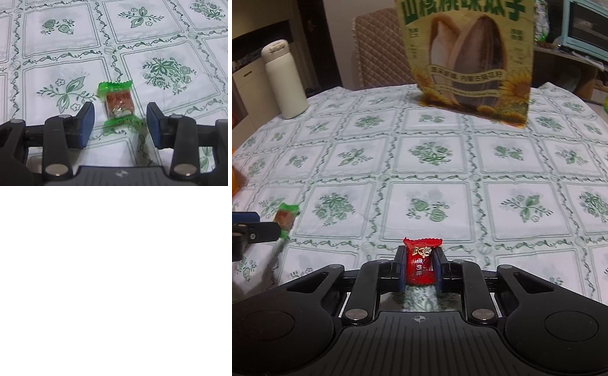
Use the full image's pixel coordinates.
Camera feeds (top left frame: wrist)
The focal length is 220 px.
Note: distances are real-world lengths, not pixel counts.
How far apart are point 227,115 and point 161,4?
16.4cm

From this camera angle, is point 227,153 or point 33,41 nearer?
point 227,153

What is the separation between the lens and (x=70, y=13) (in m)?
0.247

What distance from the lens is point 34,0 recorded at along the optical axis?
0.254 meters

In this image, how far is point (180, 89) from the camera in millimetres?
203

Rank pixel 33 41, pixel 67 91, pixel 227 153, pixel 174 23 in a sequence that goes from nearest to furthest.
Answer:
pixel 227 153
pixel 67 91
pixel 33 41
pixel 174 23

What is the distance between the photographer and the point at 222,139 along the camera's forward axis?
80 mm

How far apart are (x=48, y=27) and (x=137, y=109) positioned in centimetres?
13.5

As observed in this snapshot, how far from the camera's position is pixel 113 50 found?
22.2 cm

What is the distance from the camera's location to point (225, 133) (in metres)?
0.083

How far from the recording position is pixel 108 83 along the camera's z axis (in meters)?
0.188

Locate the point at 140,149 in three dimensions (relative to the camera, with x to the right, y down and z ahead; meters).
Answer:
(0.021, 0.046, 0.174)

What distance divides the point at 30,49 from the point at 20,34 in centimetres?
2.8

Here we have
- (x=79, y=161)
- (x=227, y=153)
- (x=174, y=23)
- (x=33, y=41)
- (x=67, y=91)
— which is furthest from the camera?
(x=174, y=23)

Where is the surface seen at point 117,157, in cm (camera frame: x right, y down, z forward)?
(0.2, 5.1, 17.0)

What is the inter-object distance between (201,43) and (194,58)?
2.8 cm

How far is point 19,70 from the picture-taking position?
204 mm

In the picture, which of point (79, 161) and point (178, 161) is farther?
point (79, 161)

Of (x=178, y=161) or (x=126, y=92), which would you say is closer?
(x=178, y=161)

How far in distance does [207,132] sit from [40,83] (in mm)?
154

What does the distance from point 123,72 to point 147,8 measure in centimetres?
10.3

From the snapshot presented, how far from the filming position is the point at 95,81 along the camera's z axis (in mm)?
203

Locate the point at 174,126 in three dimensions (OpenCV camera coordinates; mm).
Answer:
(30, 17, 106)
